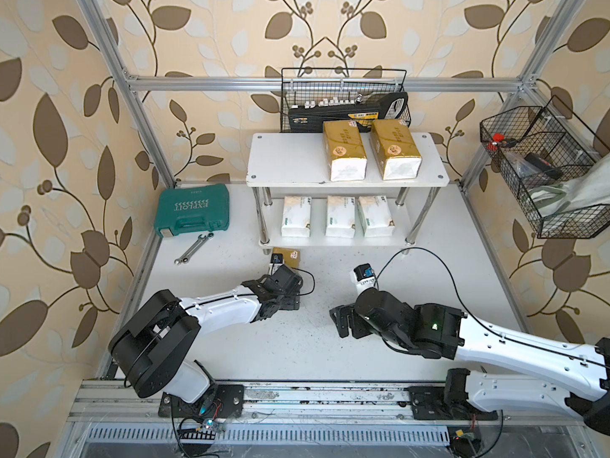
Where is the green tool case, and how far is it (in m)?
(204, 208), 1.088 m
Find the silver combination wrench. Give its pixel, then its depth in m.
(183, 259), 1.011 m
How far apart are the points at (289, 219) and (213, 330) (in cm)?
48.2
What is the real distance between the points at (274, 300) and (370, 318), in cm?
21.7
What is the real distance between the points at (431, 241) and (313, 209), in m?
0.424
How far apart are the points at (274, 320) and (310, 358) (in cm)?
14.4
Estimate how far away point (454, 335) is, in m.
0.494
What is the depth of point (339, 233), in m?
0.970
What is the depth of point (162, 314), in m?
0.494
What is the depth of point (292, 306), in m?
0.818
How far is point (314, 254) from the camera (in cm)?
103.4
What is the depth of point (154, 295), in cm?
48.1
